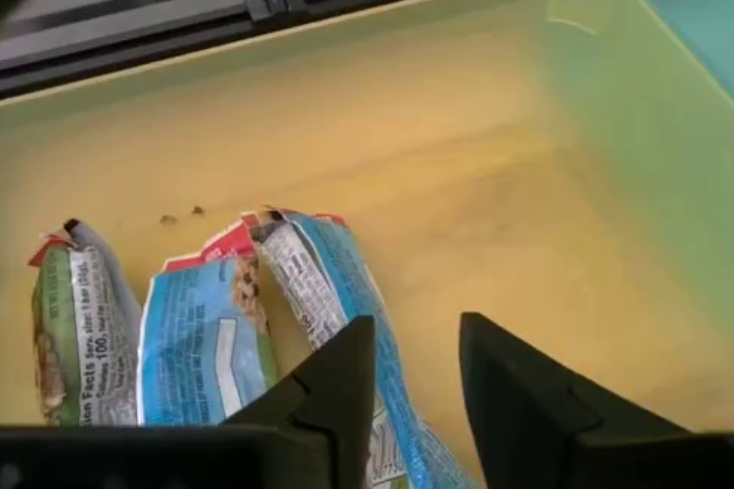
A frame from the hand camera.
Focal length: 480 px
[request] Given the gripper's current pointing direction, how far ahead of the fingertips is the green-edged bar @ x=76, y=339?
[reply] 3.4 cm
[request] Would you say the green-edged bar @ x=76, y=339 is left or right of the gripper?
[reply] left
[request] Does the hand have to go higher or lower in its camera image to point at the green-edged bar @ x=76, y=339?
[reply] down
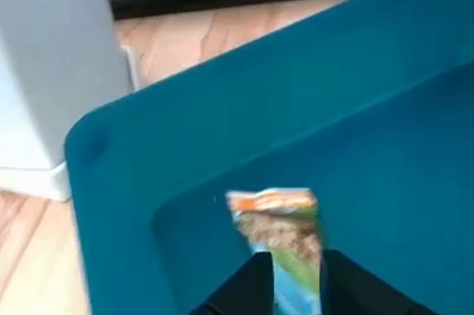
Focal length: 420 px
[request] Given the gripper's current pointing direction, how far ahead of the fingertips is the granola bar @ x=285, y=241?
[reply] 7.5 cm
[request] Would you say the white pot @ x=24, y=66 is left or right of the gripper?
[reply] left
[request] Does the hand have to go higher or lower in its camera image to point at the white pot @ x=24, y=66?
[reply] up
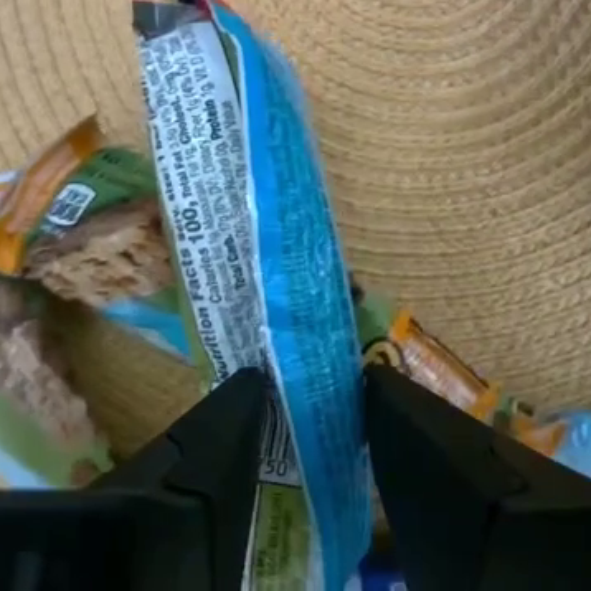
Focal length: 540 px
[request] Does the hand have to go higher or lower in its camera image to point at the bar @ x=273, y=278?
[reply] up
